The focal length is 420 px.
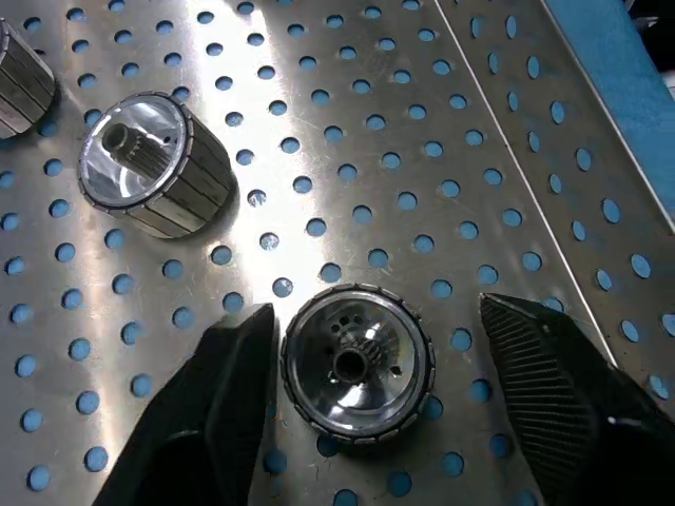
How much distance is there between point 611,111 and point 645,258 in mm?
41

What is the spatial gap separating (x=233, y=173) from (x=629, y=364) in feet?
0.396

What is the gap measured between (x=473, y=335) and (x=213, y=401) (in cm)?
7.0

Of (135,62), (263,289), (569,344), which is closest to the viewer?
(569,344)

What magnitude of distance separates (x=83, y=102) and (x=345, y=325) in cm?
11.7

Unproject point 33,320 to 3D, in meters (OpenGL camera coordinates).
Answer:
(-0.085, -0.018, -0.114)

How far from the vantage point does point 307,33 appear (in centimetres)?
14.0

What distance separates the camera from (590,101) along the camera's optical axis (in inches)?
4.57

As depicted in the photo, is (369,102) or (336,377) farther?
(369,102)

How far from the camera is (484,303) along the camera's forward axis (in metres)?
0.104

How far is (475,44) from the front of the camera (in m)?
0.136

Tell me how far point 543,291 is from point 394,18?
0.103 m

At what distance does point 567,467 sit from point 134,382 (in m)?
0.101

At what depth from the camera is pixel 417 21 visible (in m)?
0.141

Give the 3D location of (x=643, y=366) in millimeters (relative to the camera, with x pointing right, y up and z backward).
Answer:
(78, -28, -104)

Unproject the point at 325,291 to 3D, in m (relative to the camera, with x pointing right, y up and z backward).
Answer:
(-0.003, -0.008, -0.097)

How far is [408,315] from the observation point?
9.4cm

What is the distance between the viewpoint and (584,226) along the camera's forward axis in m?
0.114

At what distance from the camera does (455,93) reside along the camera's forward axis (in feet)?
0.433

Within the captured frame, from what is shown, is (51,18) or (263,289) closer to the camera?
(263,289)

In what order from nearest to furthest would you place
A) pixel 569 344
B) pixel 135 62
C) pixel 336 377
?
1. pixel 569 344
2. pixel 336 377
3. pixel 135 62

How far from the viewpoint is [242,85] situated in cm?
13.5
